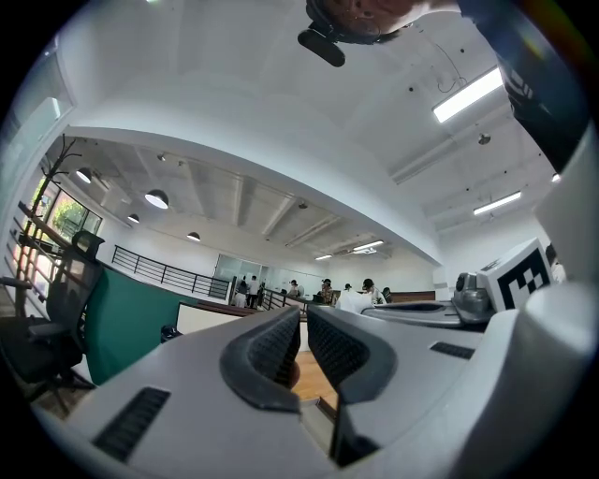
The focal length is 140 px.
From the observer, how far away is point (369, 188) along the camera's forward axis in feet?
6.081

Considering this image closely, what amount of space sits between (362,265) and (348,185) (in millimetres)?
4776

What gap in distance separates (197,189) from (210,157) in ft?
12.721

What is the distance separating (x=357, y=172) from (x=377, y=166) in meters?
0.813

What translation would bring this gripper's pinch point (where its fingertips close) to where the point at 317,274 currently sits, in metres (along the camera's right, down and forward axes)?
(0.888, 1.660, 6.495)

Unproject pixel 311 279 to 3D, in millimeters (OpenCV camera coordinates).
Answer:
(565, 1881, 6401)

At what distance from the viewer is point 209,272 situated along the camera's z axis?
546.5 centimetres

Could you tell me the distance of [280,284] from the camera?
631.9cm

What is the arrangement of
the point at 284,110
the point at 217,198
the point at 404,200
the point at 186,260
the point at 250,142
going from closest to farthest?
the point at 250,142
the point at 284,110
the point at 404,200
the point at 217,198
the point at 186,260

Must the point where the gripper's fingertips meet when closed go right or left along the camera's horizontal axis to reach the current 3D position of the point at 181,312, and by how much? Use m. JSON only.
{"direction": "left", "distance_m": 0.663}

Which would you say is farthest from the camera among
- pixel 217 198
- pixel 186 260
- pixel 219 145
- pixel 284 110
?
pixel 186 260

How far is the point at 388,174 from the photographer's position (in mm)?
2378

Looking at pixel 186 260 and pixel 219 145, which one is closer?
pixel 219 145

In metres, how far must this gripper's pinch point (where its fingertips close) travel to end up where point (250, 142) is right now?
1.514

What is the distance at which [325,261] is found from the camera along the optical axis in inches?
276.49

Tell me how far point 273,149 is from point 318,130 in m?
0.962

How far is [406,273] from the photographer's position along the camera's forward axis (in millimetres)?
4115

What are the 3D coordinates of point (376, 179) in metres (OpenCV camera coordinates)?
(1.283, -0.990, 2.062)

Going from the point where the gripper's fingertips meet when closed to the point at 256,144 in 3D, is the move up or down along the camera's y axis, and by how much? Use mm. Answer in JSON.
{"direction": "up", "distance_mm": 969}

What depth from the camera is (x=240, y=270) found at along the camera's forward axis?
6.122 m

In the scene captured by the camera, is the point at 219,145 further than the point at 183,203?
No

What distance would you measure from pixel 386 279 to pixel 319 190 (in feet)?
15.962

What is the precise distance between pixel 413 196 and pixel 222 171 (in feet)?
15.603

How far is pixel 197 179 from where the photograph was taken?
3454mm

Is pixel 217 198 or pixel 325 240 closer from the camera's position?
pixel 217 198

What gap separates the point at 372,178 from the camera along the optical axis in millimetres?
1991

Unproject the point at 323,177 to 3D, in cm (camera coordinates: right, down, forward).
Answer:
(26.5, -67.3, 145.4)
